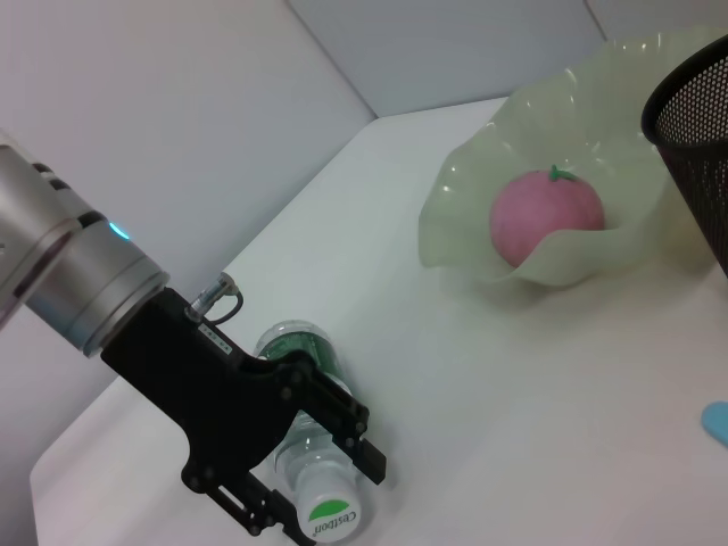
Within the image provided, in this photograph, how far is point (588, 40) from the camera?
0.56m

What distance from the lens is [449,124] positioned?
72.7cm

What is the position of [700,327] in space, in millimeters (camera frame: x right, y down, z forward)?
(154, 25, 327)

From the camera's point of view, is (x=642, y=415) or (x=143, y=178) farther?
(x=143, y=178)

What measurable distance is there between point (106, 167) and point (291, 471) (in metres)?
0.56

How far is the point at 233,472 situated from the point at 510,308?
0.20m

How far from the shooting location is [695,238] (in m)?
0.37

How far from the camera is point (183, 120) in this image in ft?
2.70

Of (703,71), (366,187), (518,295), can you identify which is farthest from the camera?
(366,187)

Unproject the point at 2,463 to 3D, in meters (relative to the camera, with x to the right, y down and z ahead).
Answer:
(-0.427, 0.220, 0.806)

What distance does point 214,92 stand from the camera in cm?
83.0

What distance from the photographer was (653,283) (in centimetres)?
36.7

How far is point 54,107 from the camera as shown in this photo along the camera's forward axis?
0.77 meters

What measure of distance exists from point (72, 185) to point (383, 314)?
0.46 m

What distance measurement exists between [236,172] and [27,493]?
45.5 cm

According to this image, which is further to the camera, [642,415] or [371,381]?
[371,381]

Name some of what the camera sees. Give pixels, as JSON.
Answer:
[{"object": "bottle", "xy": [300, 344]}]

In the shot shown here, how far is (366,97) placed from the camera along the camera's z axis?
0.89m
